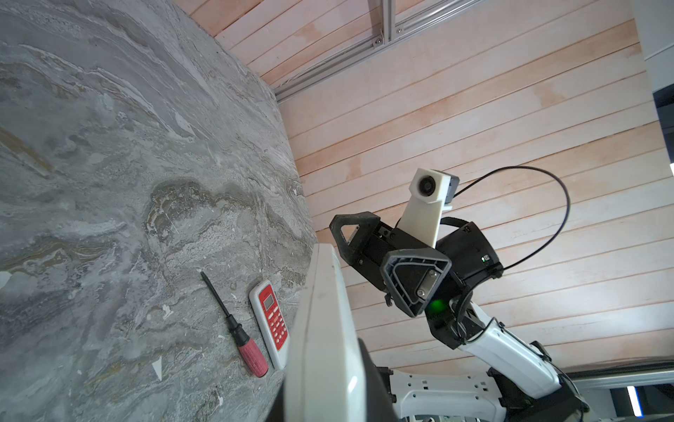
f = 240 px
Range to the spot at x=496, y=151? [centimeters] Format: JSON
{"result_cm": 68.1}
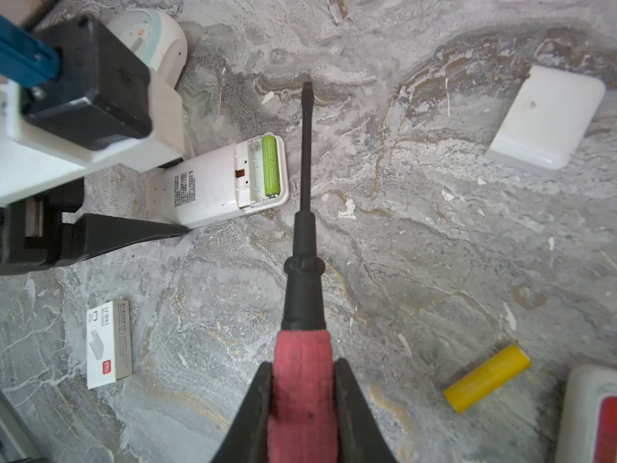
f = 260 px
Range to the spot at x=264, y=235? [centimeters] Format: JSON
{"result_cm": 19.3}
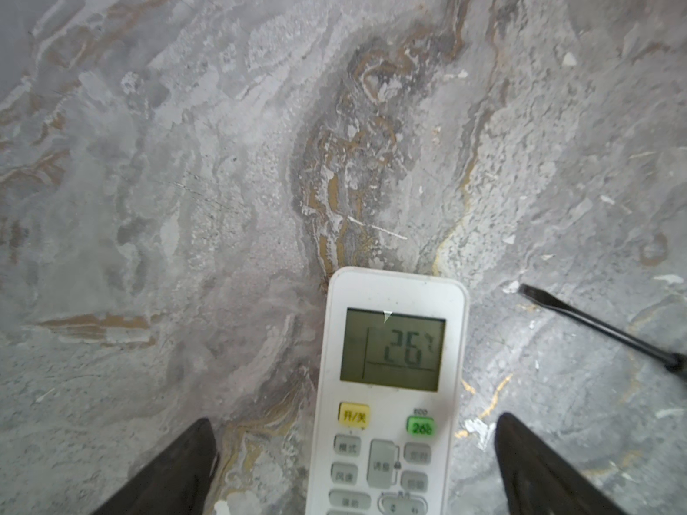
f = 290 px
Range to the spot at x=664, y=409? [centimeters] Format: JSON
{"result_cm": 12.1}
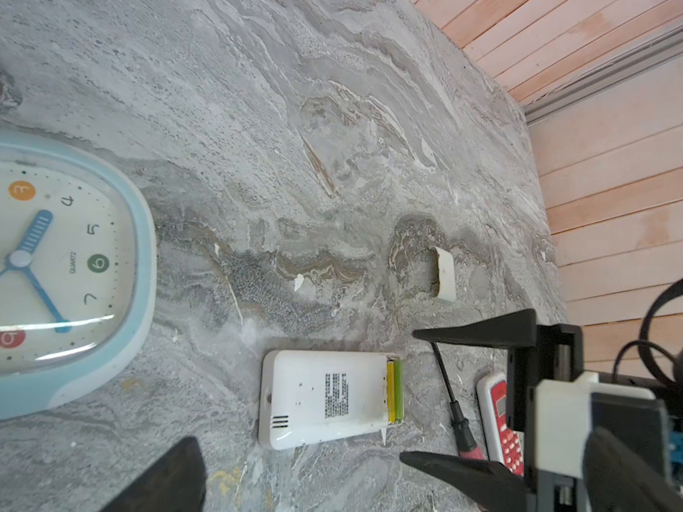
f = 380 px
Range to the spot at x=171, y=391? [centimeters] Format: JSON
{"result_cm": 21.9}
